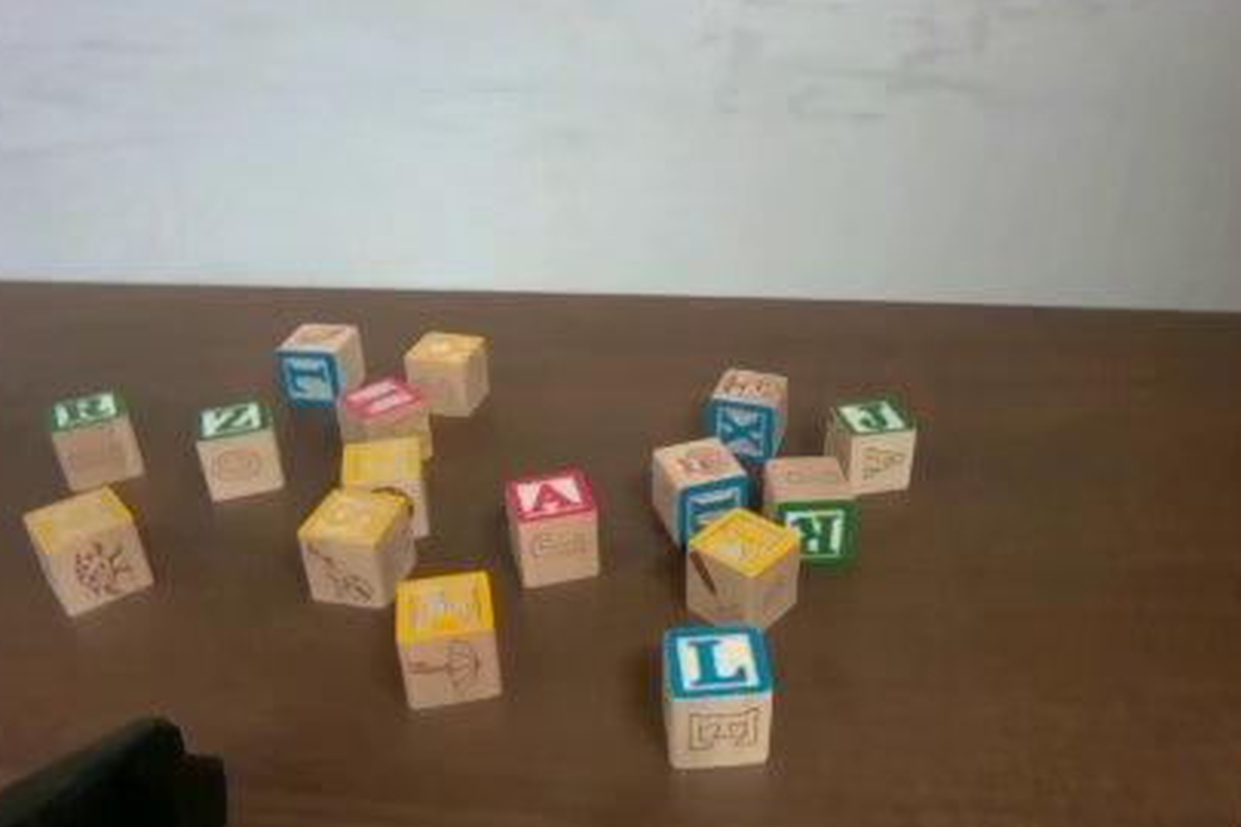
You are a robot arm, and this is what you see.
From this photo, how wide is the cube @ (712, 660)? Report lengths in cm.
3.1 cm
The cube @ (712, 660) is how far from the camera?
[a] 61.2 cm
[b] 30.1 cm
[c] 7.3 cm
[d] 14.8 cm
[b] 30.1 cm
